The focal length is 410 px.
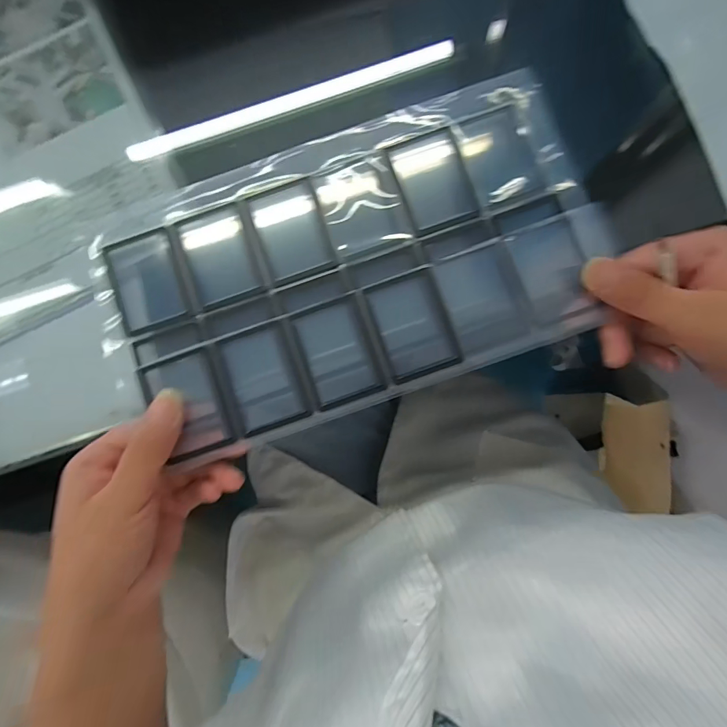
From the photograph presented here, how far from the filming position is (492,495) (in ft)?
0.942

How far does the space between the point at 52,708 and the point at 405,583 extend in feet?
0.632

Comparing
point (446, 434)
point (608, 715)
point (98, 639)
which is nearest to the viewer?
point (608, 715)

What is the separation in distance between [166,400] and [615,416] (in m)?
0.928

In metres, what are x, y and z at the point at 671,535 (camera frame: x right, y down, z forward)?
(0.142, 0.079, 0.187)

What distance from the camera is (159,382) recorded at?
0.242 metres

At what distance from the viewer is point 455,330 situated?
0.239m

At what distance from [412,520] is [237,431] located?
0.451 ft

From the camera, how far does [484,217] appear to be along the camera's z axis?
0.249m

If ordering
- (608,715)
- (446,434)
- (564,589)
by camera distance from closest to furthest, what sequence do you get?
(608,715) → (564,589) → (446,434)

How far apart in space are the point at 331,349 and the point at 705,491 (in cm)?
76.7

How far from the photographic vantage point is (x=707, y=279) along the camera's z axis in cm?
21.6

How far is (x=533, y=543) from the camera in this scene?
0.702 feet

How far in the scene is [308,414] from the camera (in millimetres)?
237

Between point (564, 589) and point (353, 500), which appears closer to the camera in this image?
point (564, 589)

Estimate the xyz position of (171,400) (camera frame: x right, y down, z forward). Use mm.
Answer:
(-110, 21, 234)

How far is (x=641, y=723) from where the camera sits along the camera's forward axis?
14.1cm

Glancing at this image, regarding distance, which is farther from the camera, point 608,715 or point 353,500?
point 353,500

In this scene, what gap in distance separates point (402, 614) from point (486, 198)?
0.794 feet

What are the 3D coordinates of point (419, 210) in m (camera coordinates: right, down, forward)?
(0.034, -0.094, 0.250)

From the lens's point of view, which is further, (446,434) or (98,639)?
(446,434)

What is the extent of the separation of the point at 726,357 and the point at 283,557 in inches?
14.10

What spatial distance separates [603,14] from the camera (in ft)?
0.927
